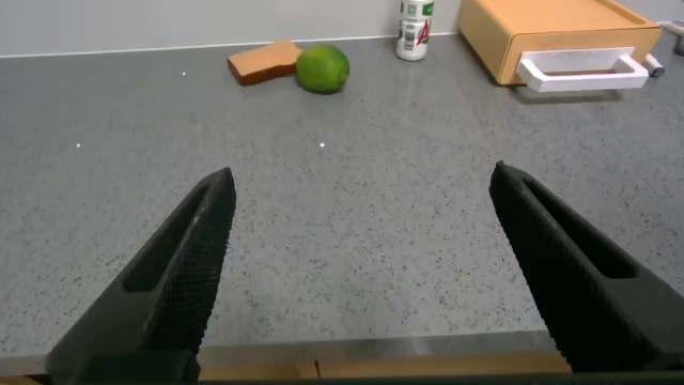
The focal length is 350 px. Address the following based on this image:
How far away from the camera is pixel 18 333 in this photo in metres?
0.268

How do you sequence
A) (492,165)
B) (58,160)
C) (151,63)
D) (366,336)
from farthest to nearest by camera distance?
1. (151,63)
2. (58,160)
3. (492,165)
4. (366,336)

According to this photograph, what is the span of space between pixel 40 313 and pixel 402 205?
1.075 ft

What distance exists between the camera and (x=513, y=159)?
0.392 m

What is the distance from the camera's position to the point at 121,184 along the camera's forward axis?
1.265ft

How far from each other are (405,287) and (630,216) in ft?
0.772

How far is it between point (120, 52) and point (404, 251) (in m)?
0.658

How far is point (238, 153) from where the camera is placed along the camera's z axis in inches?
16.44

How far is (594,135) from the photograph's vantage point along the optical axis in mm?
418

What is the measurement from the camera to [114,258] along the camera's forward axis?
1.035ft

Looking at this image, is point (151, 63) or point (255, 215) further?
point (151, 63)

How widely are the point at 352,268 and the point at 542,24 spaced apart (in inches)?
17.56

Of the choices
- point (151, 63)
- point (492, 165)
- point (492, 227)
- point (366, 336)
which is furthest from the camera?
point (151, 63)

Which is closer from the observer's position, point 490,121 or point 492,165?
point 492,165

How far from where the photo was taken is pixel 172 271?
2.97 inches

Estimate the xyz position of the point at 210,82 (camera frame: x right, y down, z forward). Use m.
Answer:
(-0.199, -0.172, 0.546)

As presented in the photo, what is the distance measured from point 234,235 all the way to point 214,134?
0.177m

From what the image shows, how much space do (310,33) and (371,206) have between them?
17.07 inches

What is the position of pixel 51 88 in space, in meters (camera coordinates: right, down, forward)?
(-0.459, -0.167, 0.553)

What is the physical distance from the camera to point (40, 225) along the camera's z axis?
34.6 centimetres

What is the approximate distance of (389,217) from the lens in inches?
13.28

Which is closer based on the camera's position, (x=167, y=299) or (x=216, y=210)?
(x=167, y=299)

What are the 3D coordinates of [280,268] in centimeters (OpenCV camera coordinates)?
(-4.8, 6.8, 30.2)
